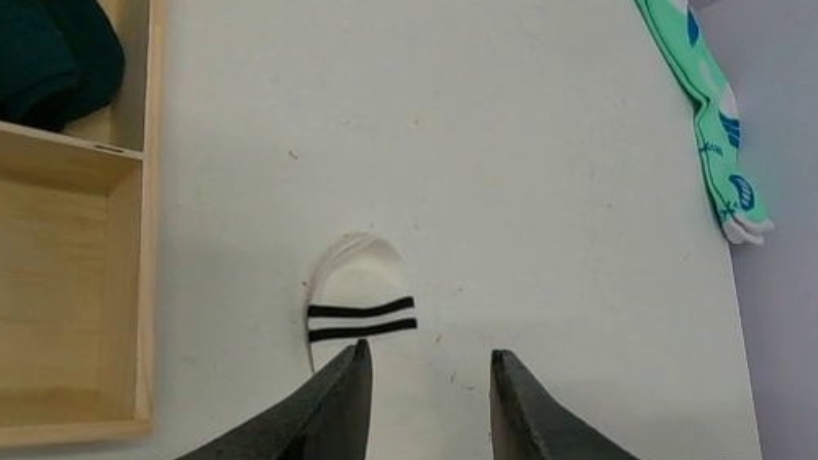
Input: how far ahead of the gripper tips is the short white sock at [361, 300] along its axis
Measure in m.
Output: 0.156 m
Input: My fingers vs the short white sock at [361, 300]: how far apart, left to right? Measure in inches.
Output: left 2.1 in
